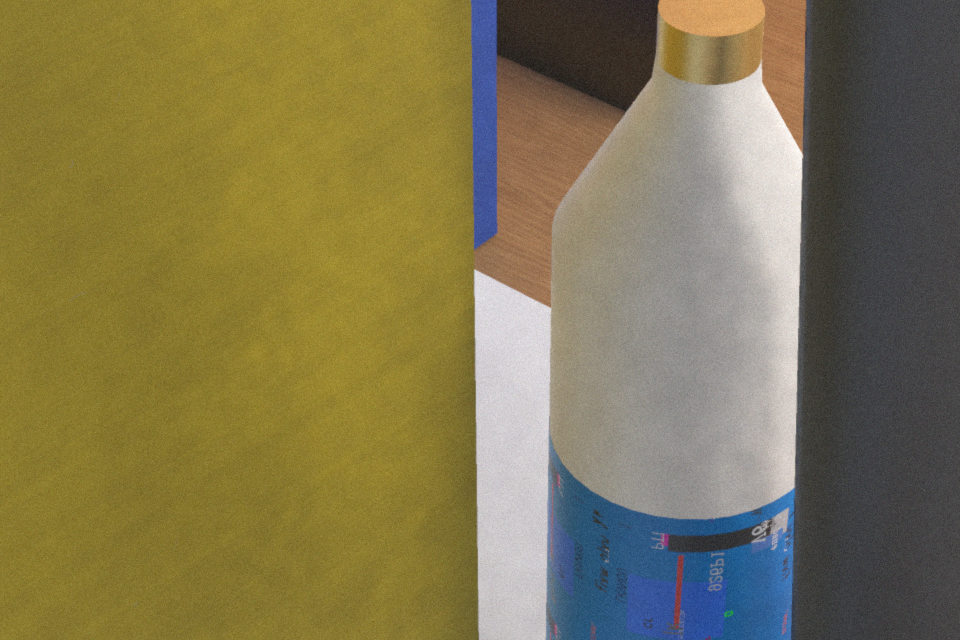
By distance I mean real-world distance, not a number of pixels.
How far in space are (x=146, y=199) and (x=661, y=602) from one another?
25.7cm

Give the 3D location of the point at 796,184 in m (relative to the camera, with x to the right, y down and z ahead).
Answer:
(0.092, -0.039, 0.665)

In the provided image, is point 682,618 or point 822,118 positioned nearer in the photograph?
point 822,118

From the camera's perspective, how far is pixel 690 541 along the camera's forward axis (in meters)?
0.713

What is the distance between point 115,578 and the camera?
60.7 cm

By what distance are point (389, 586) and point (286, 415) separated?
9.8 centimetres

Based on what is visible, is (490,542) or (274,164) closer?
(274,164)

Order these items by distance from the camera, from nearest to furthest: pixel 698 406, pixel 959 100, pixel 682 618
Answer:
pixel 959 100, pixel 698 406, pixel 682 618

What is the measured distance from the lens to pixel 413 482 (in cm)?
69.0

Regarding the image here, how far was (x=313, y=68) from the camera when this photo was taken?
574 millimetres

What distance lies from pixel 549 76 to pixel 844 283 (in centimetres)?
181.3

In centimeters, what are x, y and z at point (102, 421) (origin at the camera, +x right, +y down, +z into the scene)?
(-9.5, 2.5, 57.5)

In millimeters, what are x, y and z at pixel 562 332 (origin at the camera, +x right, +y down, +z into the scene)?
(25, 4, 696)

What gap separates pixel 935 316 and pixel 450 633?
0.902ft

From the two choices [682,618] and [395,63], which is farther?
[682,618]

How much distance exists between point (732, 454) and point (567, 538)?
7.6 centimetres

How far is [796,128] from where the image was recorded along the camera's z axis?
88.59 inches

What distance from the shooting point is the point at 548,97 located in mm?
2297

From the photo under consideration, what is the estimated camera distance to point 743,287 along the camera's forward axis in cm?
65.8

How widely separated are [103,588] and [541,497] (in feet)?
1.177

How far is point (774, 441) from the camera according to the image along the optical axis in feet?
2.283

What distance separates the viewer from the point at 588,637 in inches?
29.85

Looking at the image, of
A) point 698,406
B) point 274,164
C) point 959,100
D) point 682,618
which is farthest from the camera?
point 682,618
